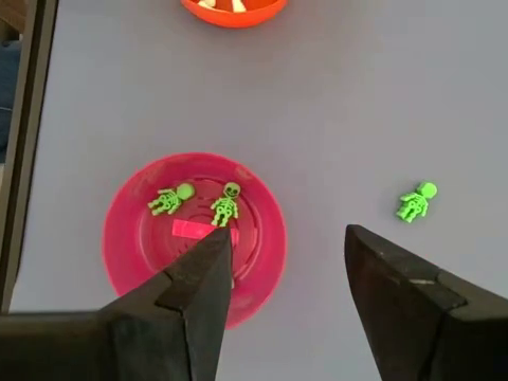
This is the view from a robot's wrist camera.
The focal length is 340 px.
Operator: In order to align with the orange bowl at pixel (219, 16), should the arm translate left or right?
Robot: Left
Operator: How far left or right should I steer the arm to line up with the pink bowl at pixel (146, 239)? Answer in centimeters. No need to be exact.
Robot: Left 9 cm
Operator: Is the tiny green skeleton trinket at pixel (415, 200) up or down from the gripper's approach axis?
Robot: Down
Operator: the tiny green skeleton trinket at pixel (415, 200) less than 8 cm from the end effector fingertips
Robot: No
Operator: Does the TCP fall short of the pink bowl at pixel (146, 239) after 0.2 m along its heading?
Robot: No
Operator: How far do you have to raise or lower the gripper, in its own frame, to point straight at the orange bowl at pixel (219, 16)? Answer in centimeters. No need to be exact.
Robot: Up 8 cm
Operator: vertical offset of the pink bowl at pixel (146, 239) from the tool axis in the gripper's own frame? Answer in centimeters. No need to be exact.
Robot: Down 7 cm
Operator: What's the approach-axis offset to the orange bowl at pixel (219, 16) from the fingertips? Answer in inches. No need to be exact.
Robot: Approx. 6 in
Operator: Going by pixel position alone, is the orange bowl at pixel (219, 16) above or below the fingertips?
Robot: Above
